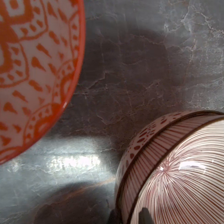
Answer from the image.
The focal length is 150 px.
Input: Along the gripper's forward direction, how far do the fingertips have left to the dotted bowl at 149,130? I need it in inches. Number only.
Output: 0.9
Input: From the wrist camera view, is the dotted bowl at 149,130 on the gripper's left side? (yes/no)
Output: No.
